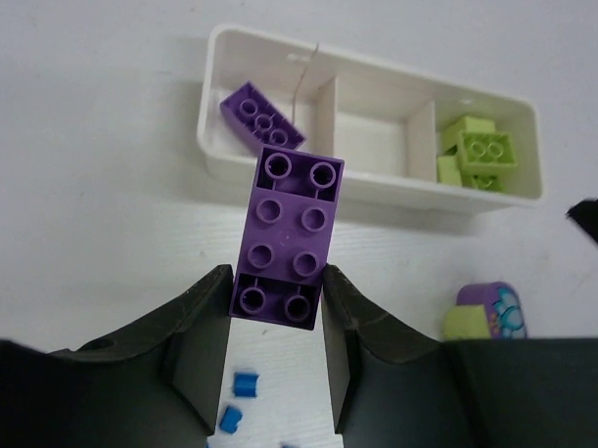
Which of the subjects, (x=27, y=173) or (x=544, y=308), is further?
(x=544, y=308)

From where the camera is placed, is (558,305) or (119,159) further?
(558,305)

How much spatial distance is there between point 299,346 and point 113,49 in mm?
268

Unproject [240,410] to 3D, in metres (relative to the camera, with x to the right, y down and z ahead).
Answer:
(-0.041, 0.131, 0.265)

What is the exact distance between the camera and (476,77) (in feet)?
1.307

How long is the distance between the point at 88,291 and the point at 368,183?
0.668 ft

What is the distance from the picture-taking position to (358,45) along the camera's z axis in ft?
1.188

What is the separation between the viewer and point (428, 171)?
312 mm

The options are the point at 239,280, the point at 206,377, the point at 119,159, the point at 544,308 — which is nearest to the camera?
the point at 206,377

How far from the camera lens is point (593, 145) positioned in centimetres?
43.0

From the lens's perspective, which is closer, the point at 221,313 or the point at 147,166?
the point at 221,313

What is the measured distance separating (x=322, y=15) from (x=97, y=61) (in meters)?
0.200

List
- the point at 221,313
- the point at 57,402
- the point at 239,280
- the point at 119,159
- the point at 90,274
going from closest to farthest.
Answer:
the point at 57,402 → the point at 221,313 → the point at 239,280 → the point at 90,274 → the point at 119,159

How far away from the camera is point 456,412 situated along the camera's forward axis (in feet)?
0.114

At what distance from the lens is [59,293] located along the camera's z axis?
248 millimetres

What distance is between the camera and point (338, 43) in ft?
1.167

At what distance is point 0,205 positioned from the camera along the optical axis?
249 millimetres

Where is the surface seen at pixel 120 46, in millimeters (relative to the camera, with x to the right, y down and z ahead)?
(-138, -137, 296)

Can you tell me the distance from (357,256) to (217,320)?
217 millimetres

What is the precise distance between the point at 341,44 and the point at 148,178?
0.214m

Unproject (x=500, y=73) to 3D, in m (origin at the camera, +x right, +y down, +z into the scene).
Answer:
(0.216, -0.161, 0.410)

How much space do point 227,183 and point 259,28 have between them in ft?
0.477

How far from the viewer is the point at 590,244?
1.300 ft
